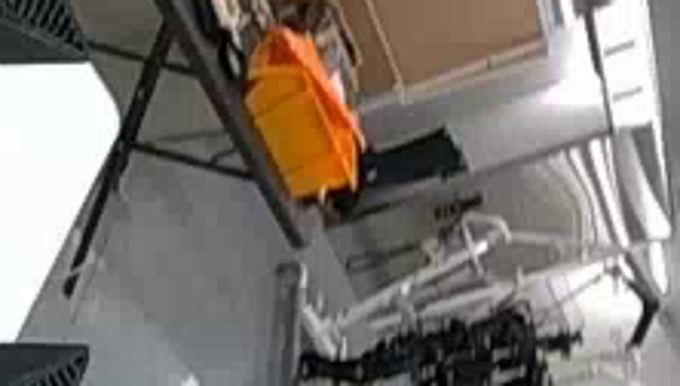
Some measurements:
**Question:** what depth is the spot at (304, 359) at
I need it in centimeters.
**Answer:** 324.4 centimeters

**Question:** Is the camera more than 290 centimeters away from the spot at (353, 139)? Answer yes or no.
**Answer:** no

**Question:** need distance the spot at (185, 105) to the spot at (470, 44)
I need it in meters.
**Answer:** 1.586 meters

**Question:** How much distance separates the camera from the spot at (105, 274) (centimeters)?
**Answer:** 208.7 centimeters

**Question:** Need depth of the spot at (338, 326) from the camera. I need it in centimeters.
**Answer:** 373.2 centimeters

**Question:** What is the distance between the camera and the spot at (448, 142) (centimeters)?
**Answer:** 535.6 centimeters

